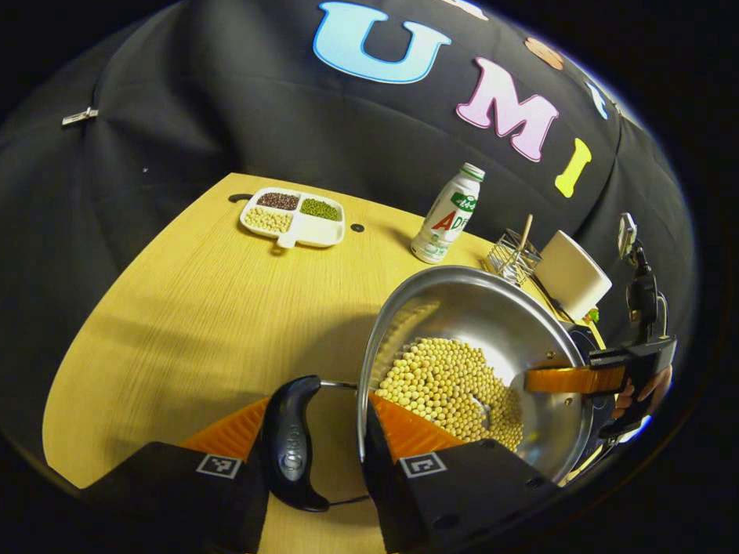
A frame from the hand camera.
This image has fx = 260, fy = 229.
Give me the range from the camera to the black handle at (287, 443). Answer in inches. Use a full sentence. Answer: The camera is separated from the black handle at (287, 443) by 3.2 in.
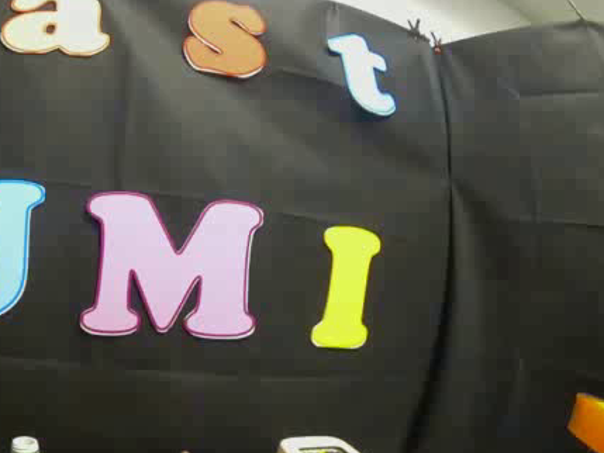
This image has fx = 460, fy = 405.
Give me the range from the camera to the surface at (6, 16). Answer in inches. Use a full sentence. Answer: The camera is separated from the surface at (6, 16) by 30.1 in.
